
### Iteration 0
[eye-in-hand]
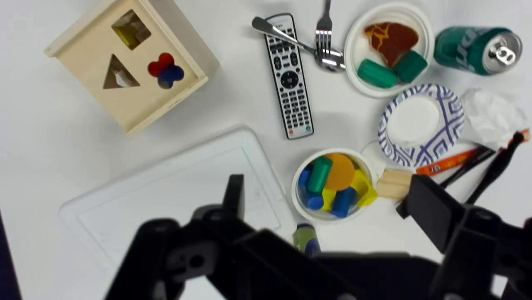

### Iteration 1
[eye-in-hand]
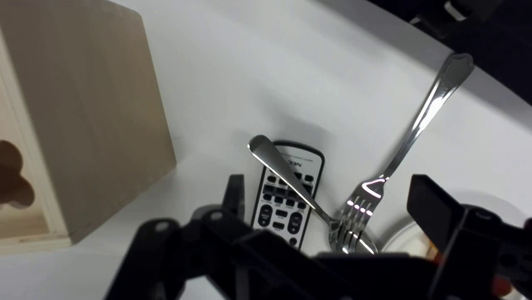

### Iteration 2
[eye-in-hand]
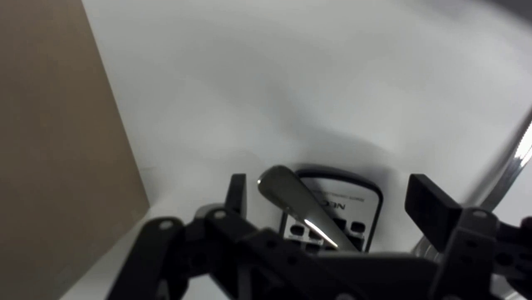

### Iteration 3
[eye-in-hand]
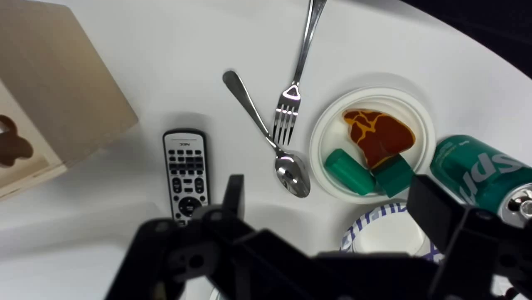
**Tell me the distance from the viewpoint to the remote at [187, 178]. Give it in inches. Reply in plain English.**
From where the picture was taken, the remote at [187, 178] is about 15.0 inches away.

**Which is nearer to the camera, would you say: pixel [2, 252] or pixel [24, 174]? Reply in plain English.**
In this photo, of pixel [2, 252] and pixel [24, 174], the one closer to the camera is pixel [24, 174].

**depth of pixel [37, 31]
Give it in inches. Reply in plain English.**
In this image, the depth of pixel [37, 31] is roughly 10.4 inches.

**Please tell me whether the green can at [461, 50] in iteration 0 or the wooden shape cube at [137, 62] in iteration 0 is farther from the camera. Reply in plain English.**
Of the green can at [461, 50] in iteration 0 and the wooden shape cube at [137, 62] in iteration 0, the camera is farther from the green can.

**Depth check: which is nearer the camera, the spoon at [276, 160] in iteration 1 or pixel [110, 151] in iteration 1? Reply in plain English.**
For the spoon at [276, 160] in iteration 1 versus pixel [110, 151] in iteration 1, closer to the camera is pixel [110, 151] in iteration 1.

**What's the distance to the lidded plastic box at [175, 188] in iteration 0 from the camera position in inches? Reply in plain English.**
The lidded plastic box at [175, 188] in iteration 0 has a depth from the camera of 18.1 inches.

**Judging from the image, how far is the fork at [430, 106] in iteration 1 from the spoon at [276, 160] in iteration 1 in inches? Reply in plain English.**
The segment joining the fork at [430, 106] in iteration 1 and the spoon at [276, 160] in iteration 1 has a length of 5.5 inches.

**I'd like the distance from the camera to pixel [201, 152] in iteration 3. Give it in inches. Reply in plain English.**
Relative to the camera, pixel [201, 152] in iteration 3 sits at a depth of 14.5 inches.

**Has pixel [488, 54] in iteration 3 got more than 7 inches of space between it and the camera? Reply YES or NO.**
YES

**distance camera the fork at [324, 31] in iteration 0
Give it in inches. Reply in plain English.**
The fork at [324, 31] in iteration 0 is at a depth of 19.7 inches.

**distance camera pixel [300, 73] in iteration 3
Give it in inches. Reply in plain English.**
Pixel [300, 73] in iteration 3 has a depth from the camera of 13.7 inches.

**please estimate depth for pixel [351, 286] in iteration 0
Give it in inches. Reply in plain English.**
Seen from the camera, pixel [351, 286] in iteration 0 lies at a depth of 2.9 inches.

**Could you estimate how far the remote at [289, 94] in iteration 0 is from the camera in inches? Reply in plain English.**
The distance between the lens and the remote at [289, 94] in iteration 0 is 20.6 inches.

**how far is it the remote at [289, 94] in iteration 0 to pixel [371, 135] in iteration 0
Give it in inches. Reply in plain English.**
The straight-line distance between the remote at [289, 94] in iteration 0 and pixel [371, 135] in iteration 0 is 7.1 inches.

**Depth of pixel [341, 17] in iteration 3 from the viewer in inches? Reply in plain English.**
Pixel [341, 17] in iteration 3 appears at a camera distance of 13.0 inches.

